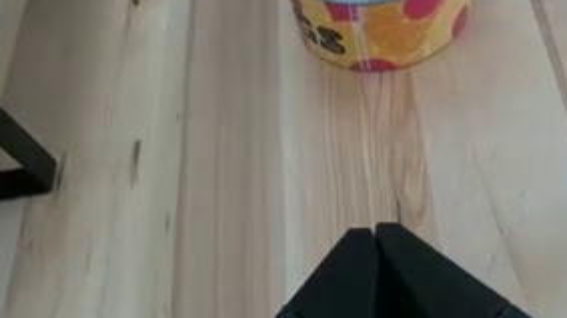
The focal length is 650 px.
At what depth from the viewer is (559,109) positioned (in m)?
0.19

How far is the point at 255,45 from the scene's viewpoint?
9.25 inches

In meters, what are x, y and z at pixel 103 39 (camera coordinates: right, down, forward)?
(-0.070, -0.047, 0.255)

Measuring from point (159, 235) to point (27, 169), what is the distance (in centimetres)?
4.8

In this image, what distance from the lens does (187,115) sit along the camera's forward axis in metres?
0.23

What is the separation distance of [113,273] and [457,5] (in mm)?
136

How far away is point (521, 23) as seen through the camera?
0.700ft

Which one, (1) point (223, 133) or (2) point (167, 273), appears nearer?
(2) point (167, 273)

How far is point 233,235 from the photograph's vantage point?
0.20 meters

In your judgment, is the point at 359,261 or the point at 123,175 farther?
the point at 123,175

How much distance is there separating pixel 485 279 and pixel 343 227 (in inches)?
1.67

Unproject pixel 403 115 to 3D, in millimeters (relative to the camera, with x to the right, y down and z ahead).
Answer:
(38, -14, 205)

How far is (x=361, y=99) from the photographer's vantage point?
0.696 ft

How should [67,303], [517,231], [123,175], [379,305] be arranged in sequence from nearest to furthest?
[379,305] → [517,231] → [67,303] → [123,175]

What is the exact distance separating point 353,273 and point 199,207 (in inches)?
4.89

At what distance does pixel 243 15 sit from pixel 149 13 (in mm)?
40

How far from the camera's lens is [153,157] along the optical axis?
0.22m

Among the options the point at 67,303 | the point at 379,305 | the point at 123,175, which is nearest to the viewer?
the point at 379,305

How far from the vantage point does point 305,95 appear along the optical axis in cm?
21.8

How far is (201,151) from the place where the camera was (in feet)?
0.71

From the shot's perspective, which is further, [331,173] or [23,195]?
[23,195]

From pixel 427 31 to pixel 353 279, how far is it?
0.14m

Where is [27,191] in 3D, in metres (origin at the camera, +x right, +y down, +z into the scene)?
(-0.085, 0.011, 0.221)
